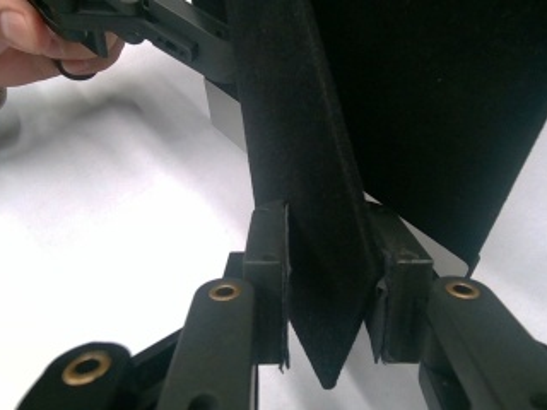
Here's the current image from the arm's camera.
Q1. depth from camera for the surface at 62,289
A1. 0.173m

Q2. depth from camera for the surface at 94,265
A2. 0.176m

Q3. depth from camera for the surface at 370,376
A3. 0.115m

Q4. depth from camera for the surface at 250,269
A4. 0.071m

Q5. depth from camera for the surface at 187,209
A5. 0.181m

Q6. depth from camera for the surface at 399,257
A6. 0.069m

Q7. Give me the range from the camera to the surface at 86,188.
A7. 0.213m

Q8. Measure the straight-line distance from the surface at 370,376 to the surface at 187,209.
A8. 0.110m

